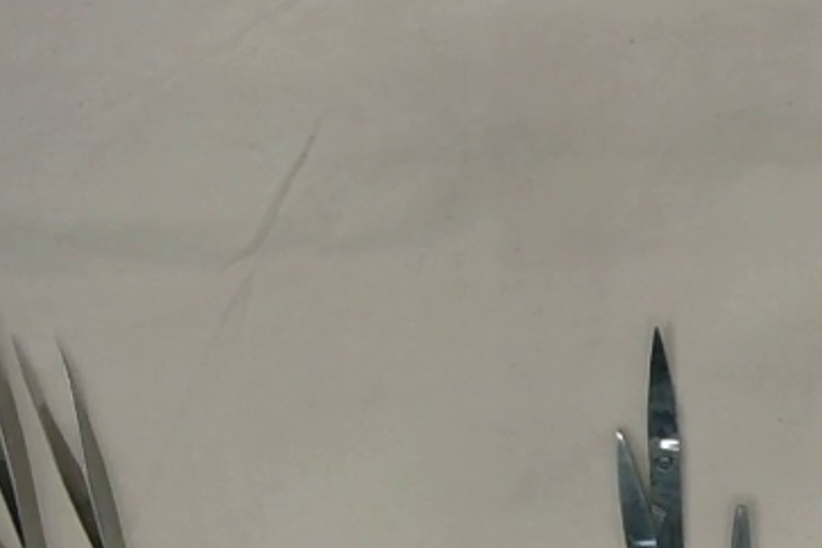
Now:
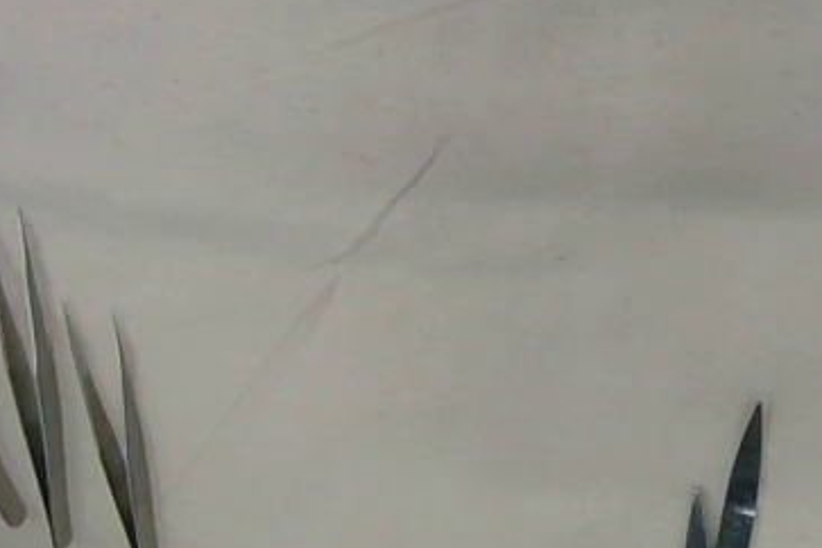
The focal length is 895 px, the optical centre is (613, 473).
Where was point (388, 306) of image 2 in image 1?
[301, 291]
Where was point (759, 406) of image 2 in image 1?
[658, 335]
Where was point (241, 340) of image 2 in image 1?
[175, 347]
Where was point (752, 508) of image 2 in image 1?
[676, 441]
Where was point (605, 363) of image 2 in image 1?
[508, 314]
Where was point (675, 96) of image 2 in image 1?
[520, 42]
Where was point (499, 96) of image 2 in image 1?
[364, 70]
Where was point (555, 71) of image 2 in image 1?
[409, 38]
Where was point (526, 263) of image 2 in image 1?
[417, 227]
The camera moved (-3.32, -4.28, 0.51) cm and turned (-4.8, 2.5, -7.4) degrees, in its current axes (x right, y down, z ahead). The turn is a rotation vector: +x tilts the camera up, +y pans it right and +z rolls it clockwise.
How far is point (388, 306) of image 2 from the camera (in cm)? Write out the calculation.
Same point in image 1: (301, 291)
Lens distortion: small
Without the rotation = (301, 291) rotated by (4.8, -2.5, 7.4) degrees = (281, 165)
Shift in y = 165 - 306 = -141 px
Pixels from centre = 165 - 473 = -308 px
Depth = (focal length * move down - pixels from centre * move ahead) / shift = (895 * (-4.28) - (-308) * 0.51) / (-141) = (-3830.6 - (-157.08)) / (-141) = -3673.52 / (-141) = 26.1 cm
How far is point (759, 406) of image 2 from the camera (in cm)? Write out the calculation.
Same point in image 1: (658, 335)
Lens distortion: small
Without the rotation = (658, 335) rotated by (4.8, -2.5, 7.4) degrees = (642, 262)
Shift in y = 262 - 406 = -144 px
Pixels from centre = 262 - 473 = -211 px
Depth = (focal length * move down - pixels from centre * move ahead) / shift = (895 * (-4.28) - (-211) * 0.51) / (-144) = (-3830.6 - (-107.61)) / (-144) = -3722.99 / (-144) = 25.9 cm
